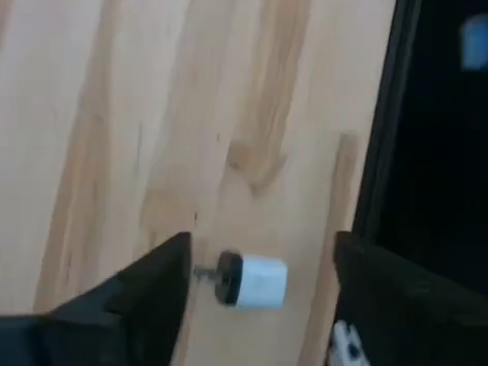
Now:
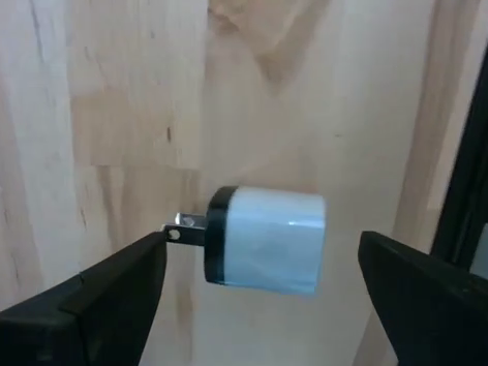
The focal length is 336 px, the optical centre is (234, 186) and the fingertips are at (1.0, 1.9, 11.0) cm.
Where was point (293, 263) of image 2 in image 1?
[270, 293]
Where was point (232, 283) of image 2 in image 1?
[241, 304]
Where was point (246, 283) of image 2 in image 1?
[249, 304]
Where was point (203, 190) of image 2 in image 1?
[210, 250]
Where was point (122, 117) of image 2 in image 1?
[172, 204]
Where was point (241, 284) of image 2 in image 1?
[246, 304]
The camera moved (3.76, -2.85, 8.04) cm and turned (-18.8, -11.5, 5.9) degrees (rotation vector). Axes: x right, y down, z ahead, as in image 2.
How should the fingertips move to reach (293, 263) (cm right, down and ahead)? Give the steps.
Match in image 1: (270, 293)
Lens distortion: small
With the camera's turn undone = (270, 293) rotated by (18.8, 11.5, -5.9) degrees = (343, 174)
Disparity in y = 174 - 263 = -89 px
Pixels from centre = 174 - 186 = -12 px
Depth = (focal length * move down - pixels from centre * move ahead) / disparity = (336 * (-2.85) - (-12) * 8.04) / (-89) = (-957.6 - (-96.48)) / (-89) = -861.12 / (-89) = 9.7 cm
Right of the camera = (x - centre x) * depth / focal length = (293 - 234) * 9.7 / 336 = 1.7 cm
Down from the camera = (y - centre y) * depth / focal length = (263 - 186) * 9.7 / 336 = 2.2 cm
From the fingertips = (right, down, depth) - fingertips = (1.7, 2.2, 9.7) - (1.0, 1.9, 11.0) = (0.7, 0.3, -1.3) cm
Between the fingers? yes
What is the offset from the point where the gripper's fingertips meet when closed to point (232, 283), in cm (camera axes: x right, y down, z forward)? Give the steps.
Match in image 1: (241, 304)
Lens distortion: small
With the camera's turn undone = (241, 304) rotated by (18.8, 11.5, -5.9) degrees = (314, 186)
Disparity in y = 186 - 283 = -97 px
Pixels from centre = 186 - 186 = 0 px
Depth = (focal length * move down - pixels from centre * move ahead) / disparity = (336 * (-2.85) - 0 * 8.04) / (-97) = (-957.6 - 0) / (-97) = -957.6 / (-97) = 9.9 cm
Right of the camera = (x - centre x) * depth / focal length = (232 - 234) * 9.9 / 336 = -0.1 cm
Down from the camera = (y - centre y) * depth / focal length = (283 - 186) * 9.9 / 336 = 2.9 cm
From the fingertips = (right, down, depth) - fingertips = (-0.1, 2.9, 9.9) - (1.0, 1.9, 11.0) = (-1.1, 1.0, -1.1) cm
Between the fingers? yes
